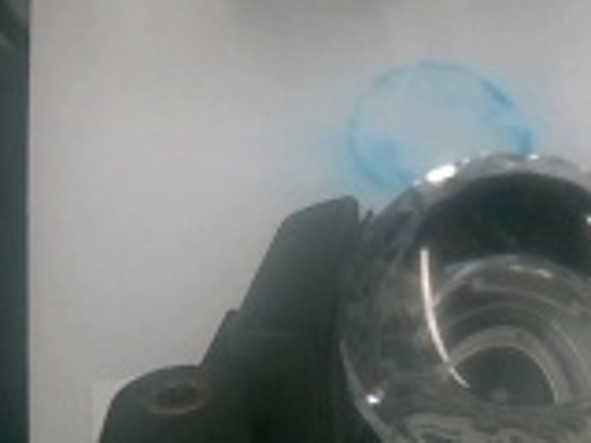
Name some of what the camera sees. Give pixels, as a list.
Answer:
- faceted clear knob [518, 319]

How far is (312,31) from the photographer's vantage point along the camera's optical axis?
0.763ft

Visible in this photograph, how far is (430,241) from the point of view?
3.43 inches

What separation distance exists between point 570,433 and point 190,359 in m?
0.124

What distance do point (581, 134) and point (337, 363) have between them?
14.8 centimetres

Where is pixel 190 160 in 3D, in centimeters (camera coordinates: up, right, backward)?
(1.6, -2.6, -21.6)

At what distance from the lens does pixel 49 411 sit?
0.186 metres

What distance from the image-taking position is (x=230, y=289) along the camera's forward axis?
19.6 cm

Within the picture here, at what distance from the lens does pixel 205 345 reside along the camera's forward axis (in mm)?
190

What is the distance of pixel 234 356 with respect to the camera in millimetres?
78

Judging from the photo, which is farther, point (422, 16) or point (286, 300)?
point (422, 16)

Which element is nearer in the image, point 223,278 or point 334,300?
point 334,300

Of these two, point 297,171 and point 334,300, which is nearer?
point 334,300

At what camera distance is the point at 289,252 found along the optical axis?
3.67 inches

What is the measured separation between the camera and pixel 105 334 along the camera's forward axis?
0.638ft

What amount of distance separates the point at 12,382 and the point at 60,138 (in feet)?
0.207

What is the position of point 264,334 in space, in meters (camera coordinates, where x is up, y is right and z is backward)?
(-0.011, -0.003, -0.078)

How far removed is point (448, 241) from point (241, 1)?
16.9 cm
